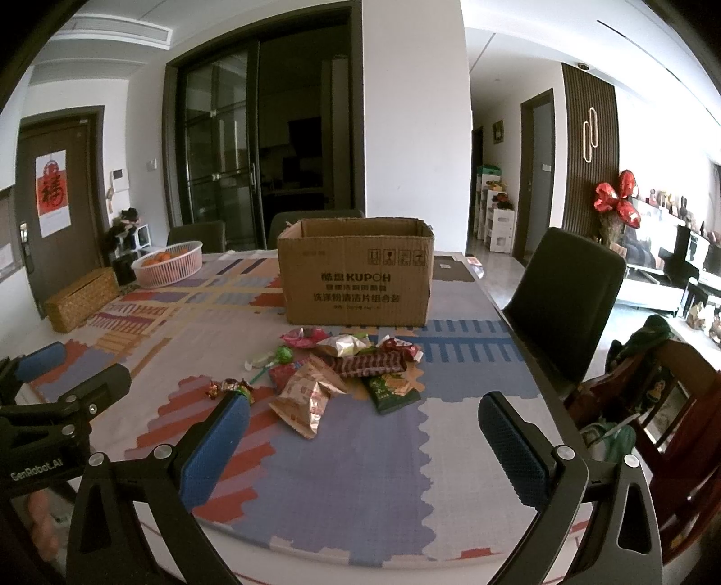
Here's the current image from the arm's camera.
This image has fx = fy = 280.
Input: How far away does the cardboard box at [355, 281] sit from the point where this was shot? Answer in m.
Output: The cardboard box at [355, 281] sits about 0.413 m away.
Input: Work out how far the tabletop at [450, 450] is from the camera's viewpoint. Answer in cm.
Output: 24.3 cm or so.
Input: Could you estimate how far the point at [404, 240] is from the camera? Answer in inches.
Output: Approximately 14.8 in.
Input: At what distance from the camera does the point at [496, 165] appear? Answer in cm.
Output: Somewhere near 359.0 cm.
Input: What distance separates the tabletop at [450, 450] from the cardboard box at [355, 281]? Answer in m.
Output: Approximately 0.269 m.
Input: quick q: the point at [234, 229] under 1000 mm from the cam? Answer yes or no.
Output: no
